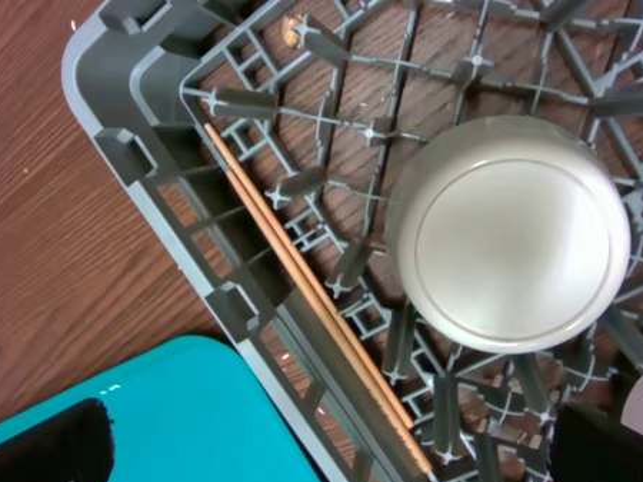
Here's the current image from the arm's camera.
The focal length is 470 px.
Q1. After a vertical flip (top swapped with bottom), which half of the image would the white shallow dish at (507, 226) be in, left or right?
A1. right

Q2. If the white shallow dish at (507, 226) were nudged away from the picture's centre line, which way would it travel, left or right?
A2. right

